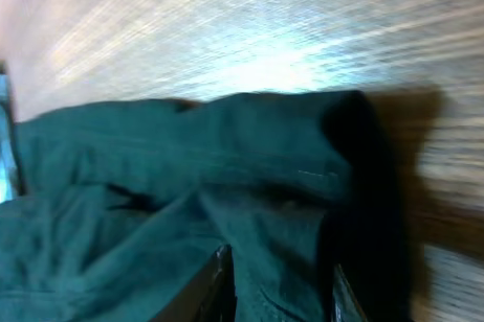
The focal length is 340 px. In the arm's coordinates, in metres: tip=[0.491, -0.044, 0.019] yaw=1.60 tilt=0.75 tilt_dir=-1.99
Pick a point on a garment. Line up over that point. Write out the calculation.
Garment: at (162, 179)
Going straight down, the gripper lands at: (293, 257)
Error right in the image ≈ -0.116 m
Error up in the image ≈ -0.003 m
Image right, in the arm's axes = (cos(yaw), sin(yaw)) = (cos(1.60), sin(1.60)) = (-0.029, 1.000)
Image up, in the arm's axes = (-sin(yaw), cos(yaw)) = (-1.000, -0.029)
Move = error right × image right + error up × image up = -0.116 × (-0.029, 1.000) + (-0.003) × (-1.000, -0.029) = (0.006, -0.116) m
Goal = tip + move = (0.491, -0.044) + (0.006, -0.116) = (0.497, -0.160) m
Length of the move = √(0.006² + (-0.116)²) = 0.116 m
Lined up already (within 0.02 m)? 0.116 ≥ 0.02, so no
